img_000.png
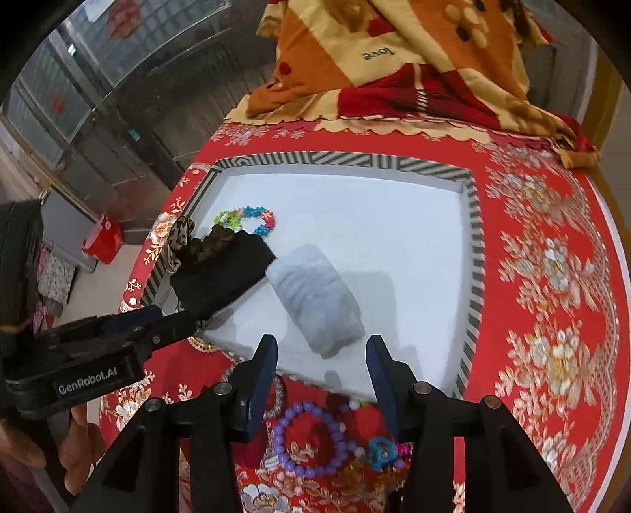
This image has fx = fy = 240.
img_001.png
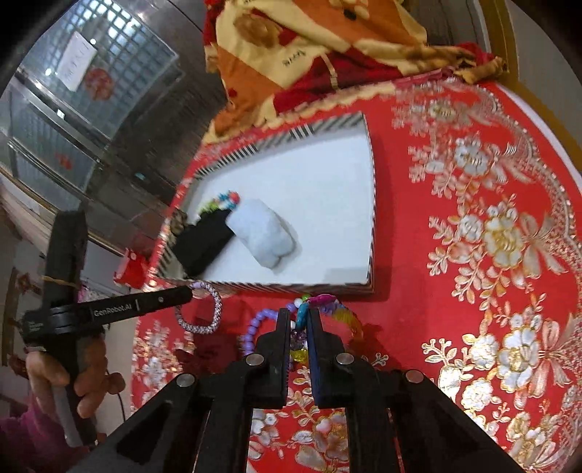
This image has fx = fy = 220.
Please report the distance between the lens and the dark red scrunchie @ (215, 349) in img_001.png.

Around 218 mm.

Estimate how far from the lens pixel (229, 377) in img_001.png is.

Around 66 mm.

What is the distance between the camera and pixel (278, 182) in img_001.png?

Around 304 mm.

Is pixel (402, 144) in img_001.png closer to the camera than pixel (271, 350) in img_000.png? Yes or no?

No.

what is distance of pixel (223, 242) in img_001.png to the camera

Around 293 mm.

